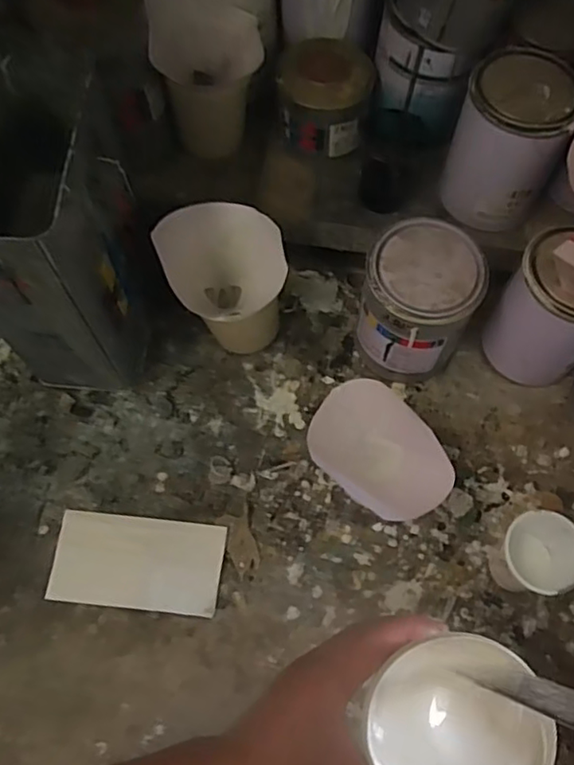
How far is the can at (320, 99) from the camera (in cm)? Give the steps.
Edge pixels: (328, 38), (328, 158)
Real size ≈ 12.7 cm
Apparent size = 158 − 38 = 120 px
Focal length ≈ 600 px
Depth = focal length × real size / apparent size = 600 × 12.7 / 120 = 63.5 cm
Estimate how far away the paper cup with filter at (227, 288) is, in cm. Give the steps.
Edge pixels: (229, 202), (229, 352)
Real size ≈ 14.6 cm
Apparent size = 352 − 202 = 150 px
Depth = focal length × real size / apparent size = 600 × 14.6 / 150 = 58.4 cm
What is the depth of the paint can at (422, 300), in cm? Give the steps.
Edge pixels: (420, 217), (420, 381)
Real size ≈ 16.1 cm
Apparent size = 381 − 217 = 164 px
Depth = focal length × real size / apparent size = 600 × 16.1 / 164 = 58.9 cm
